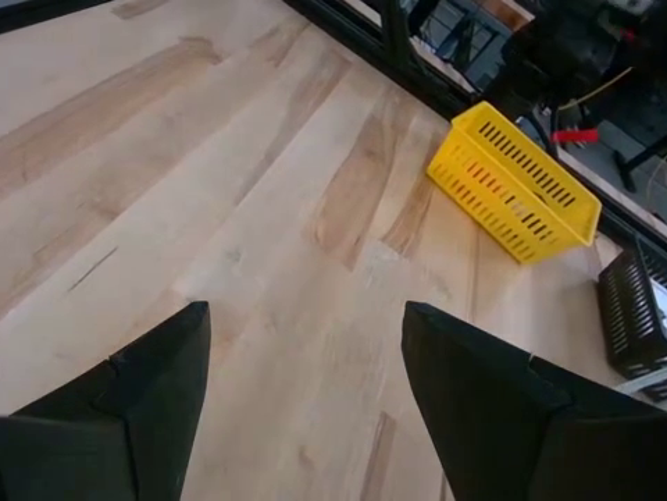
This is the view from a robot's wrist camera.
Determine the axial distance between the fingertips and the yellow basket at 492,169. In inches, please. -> 11.3 inches
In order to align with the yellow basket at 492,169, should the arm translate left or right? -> right
